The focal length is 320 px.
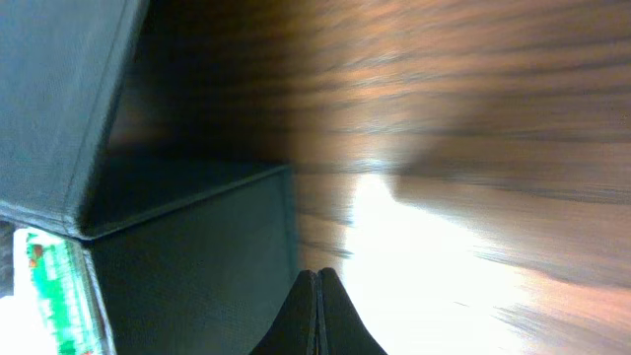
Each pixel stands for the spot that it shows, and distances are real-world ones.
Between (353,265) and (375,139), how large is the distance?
0.05 m

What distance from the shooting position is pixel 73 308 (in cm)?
12.6

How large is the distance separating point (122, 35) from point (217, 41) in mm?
66

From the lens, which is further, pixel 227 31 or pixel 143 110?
pixel 143 110

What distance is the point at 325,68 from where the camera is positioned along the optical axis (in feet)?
0.39

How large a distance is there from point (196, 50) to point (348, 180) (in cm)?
9.2

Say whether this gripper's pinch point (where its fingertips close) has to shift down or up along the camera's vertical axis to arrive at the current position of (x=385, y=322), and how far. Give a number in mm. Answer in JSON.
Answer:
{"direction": "down", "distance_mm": 26}

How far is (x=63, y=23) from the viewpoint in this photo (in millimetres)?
96

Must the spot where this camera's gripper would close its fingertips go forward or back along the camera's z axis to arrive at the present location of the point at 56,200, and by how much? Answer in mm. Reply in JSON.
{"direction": "back", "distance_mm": 22}

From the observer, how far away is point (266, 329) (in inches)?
5.21

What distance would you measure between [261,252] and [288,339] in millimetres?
66

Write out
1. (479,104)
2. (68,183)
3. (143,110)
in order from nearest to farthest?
(68,183), (479,104), (143,110)

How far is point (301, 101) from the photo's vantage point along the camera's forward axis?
0.13 m

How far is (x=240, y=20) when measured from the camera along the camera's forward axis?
0.13 meters

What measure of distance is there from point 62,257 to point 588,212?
179 mm

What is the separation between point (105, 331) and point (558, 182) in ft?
0.42

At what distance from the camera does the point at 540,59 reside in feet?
0.29

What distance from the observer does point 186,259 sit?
0.306ft

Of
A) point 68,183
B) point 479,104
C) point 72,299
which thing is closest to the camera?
point 68,183

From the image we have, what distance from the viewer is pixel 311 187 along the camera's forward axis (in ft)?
0.44

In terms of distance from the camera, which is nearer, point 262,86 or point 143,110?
point 262,86

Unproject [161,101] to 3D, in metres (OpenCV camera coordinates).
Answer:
(-0.079, -0.039, 0.166)

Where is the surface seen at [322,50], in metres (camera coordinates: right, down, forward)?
(0.004, -0.046, 0.118)

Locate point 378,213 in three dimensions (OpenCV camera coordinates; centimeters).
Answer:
(2.5, 1.4, 12.2)

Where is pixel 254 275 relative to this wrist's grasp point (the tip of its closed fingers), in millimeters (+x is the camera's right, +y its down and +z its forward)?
(-22, 3, 27)

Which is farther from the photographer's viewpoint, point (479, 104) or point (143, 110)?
point (143, 110)

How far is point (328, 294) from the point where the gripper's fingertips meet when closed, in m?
0.02
